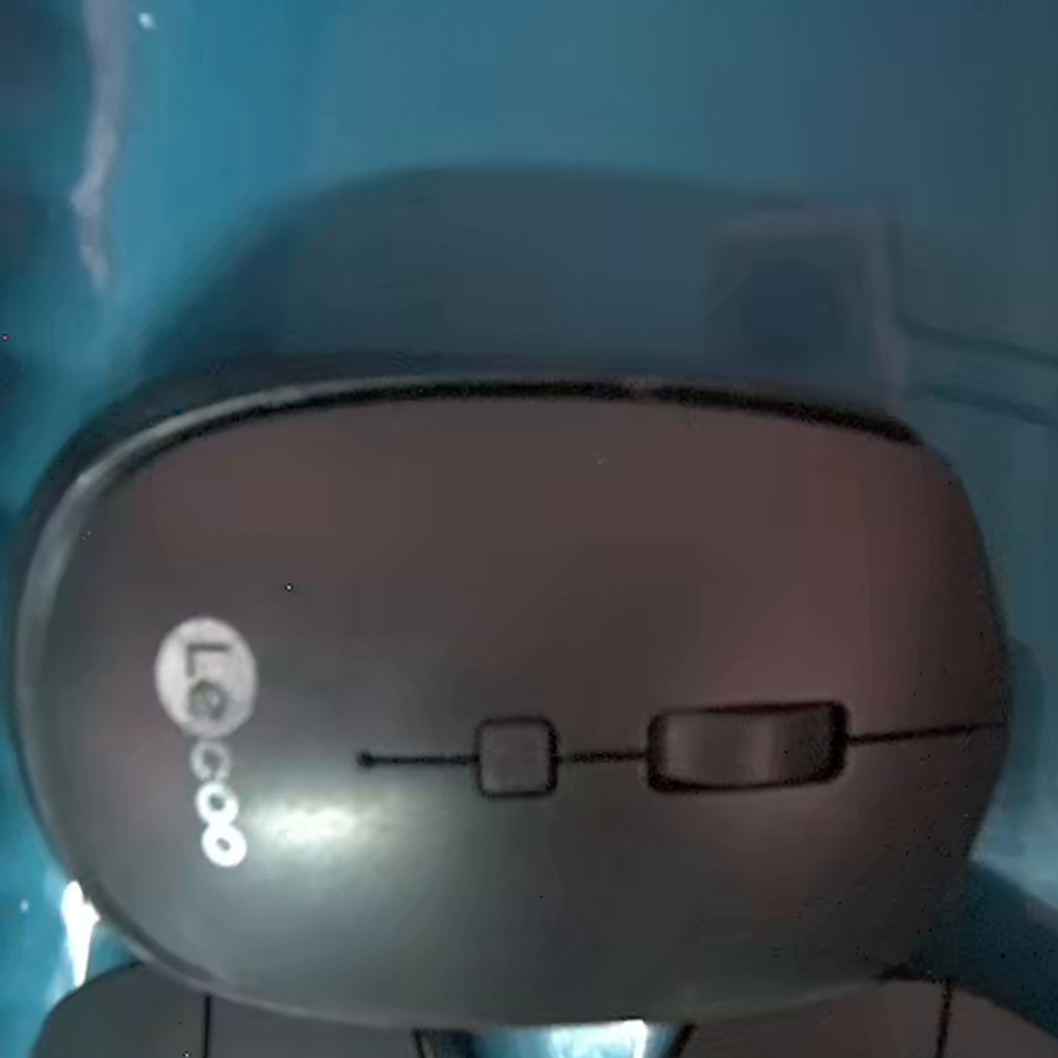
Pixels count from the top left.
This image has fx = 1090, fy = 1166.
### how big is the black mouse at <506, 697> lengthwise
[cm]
8.9cm

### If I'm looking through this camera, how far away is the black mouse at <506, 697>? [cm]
8.9cm

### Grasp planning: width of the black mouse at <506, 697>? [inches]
2.0in

